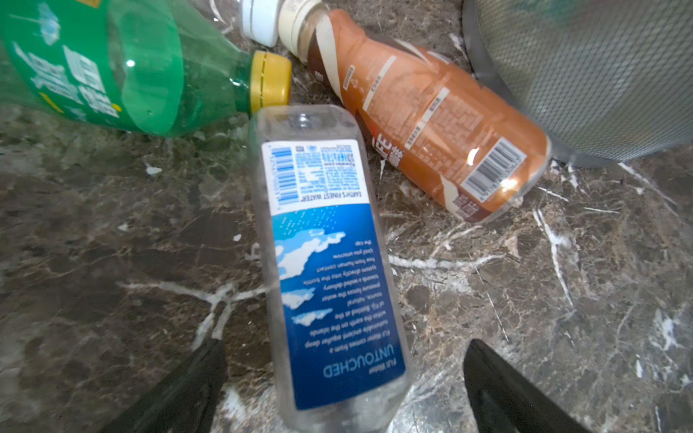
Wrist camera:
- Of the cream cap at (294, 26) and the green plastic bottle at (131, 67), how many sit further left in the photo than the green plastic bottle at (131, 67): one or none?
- None
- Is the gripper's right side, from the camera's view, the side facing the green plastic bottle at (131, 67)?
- No
